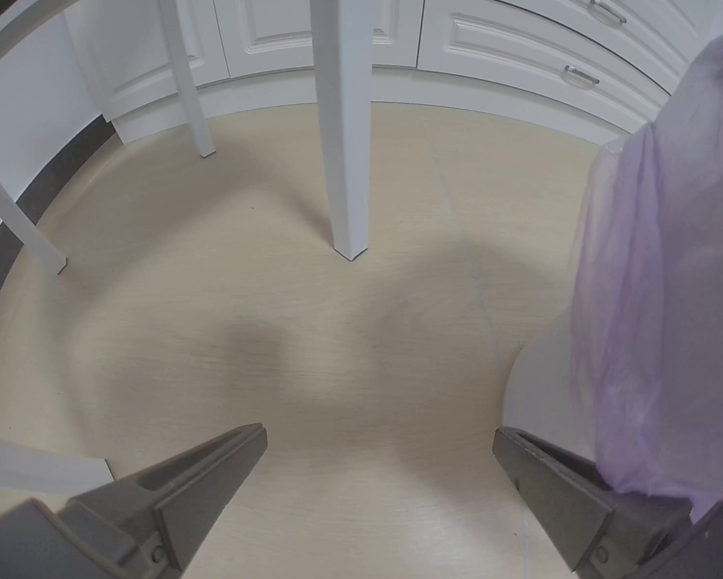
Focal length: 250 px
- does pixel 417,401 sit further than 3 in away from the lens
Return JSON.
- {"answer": true}
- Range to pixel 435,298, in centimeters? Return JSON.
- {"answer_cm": 22.9}
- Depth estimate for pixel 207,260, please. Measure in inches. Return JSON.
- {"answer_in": 10.2}
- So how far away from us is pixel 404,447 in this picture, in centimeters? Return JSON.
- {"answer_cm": 16.1}
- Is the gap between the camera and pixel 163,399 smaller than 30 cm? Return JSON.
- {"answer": true}
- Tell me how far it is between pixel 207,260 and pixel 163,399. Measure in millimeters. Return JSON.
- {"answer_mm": 151}
